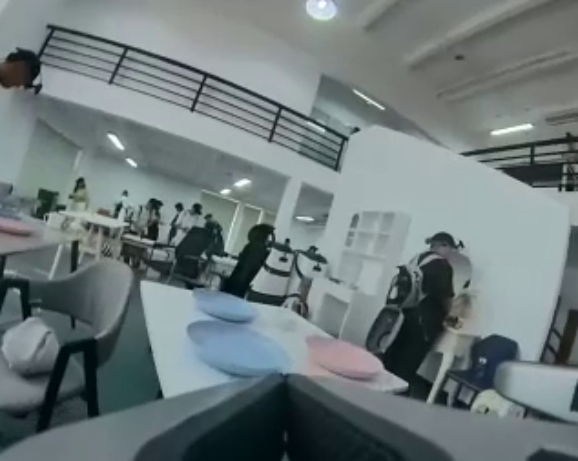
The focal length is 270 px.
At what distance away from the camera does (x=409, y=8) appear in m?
4.47

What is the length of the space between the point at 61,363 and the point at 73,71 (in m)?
5.27

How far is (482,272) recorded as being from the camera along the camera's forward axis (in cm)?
241.9

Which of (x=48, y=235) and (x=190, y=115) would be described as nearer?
(x=48, y=235)

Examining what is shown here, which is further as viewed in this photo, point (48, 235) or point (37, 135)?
point (37, 135)

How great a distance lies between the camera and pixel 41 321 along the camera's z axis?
0.69 metres

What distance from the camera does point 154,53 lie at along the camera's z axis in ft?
13.45

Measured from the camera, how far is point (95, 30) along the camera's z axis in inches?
146.94

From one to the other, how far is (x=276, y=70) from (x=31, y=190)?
5877mm

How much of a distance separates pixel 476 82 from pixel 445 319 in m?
6.13

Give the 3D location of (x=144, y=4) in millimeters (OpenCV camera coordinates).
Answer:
(-2654, -4303, 3990)

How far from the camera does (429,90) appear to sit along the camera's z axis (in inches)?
247.56

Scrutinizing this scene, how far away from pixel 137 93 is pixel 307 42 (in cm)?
348.2

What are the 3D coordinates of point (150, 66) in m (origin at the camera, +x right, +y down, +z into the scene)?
(-2.373, -2.880, 4.081)

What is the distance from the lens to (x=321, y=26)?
17.001 ft

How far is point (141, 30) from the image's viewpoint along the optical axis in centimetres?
403.9

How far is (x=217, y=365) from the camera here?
50.4 centimetres

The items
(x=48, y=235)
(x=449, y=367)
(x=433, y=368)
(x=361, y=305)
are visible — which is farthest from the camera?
(x=361, y=305)

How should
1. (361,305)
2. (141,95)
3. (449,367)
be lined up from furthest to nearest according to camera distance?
(141,95)
(361,305)
(449,367)

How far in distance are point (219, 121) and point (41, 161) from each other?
4328mm

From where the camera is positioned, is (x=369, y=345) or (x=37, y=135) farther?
(x=37, y=135)

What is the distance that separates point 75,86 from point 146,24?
1.75 meters

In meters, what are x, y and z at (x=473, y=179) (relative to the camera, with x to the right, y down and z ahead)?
(2.071, -0.586, 2.775)
